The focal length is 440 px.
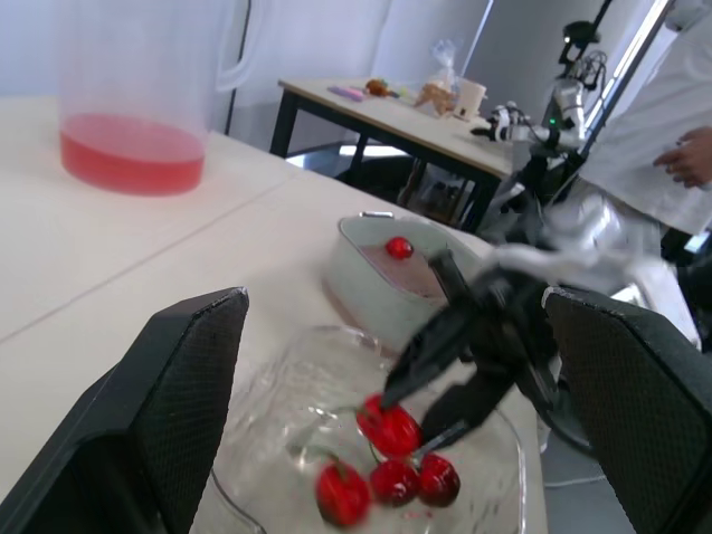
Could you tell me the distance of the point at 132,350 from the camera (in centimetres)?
6.7

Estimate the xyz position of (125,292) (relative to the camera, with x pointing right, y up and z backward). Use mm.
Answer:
(-193, -21, -367)

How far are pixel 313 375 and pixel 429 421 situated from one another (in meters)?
0.149

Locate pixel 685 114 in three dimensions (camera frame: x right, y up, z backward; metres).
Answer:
(0.792, 0.366, -1.040)

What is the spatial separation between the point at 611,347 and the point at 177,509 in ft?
0.246

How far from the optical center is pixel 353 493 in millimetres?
254

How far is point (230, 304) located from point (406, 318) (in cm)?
29.5

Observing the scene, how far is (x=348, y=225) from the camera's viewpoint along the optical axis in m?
0.453

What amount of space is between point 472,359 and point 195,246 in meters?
0.330

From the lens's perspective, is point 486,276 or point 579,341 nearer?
point 579,341

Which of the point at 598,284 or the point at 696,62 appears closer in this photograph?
the point at 598,284

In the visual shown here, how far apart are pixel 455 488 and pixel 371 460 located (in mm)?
57

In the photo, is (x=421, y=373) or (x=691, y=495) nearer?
(x=691, y=495)

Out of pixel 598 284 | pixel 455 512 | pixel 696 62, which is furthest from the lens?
pixel 696 62

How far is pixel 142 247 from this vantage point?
431 millimetres

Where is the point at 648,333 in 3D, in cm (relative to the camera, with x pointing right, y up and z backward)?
(4.7, -1.1, -7.0)

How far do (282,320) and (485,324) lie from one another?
8.91 inches

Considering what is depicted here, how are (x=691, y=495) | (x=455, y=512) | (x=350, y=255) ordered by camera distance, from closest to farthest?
(x=691, y=495) → (x=455, y=512) → (x=350, y=255)

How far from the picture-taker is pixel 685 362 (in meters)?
0.063

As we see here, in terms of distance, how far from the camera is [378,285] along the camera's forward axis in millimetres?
378

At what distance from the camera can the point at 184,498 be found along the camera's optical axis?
0.221 ft

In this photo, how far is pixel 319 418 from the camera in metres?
0.315

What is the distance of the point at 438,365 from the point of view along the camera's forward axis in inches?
7.65
